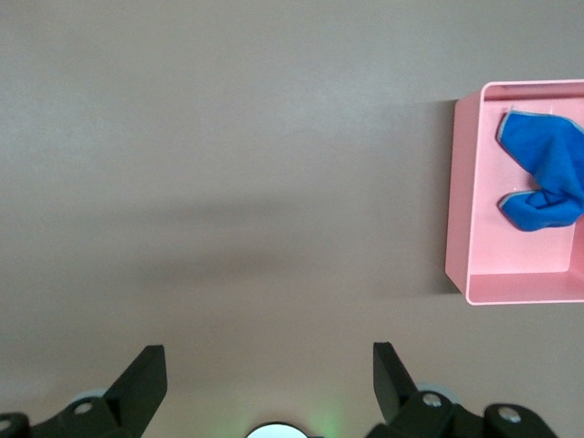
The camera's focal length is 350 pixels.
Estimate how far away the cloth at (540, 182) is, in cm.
56.3
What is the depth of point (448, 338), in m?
0.660
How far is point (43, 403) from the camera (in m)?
0.698
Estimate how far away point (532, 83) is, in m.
0.467
